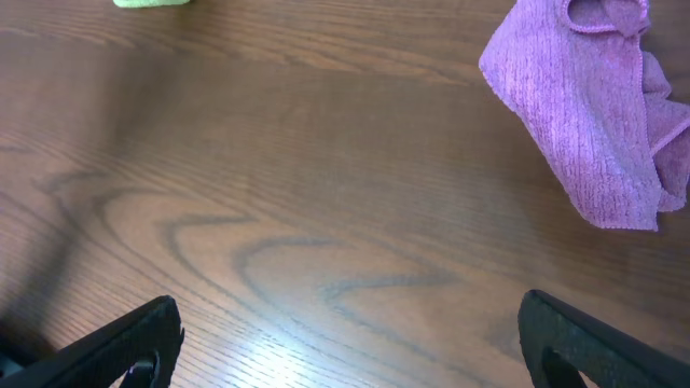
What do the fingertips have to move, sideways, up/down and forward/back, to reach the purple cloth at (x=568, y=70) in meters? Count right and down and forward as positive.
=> +0.162, -0.047, +0.193
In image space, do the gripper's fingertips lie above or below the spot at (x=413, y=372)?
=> above
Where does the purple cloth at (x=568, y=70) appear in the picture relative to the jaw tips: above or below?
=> above
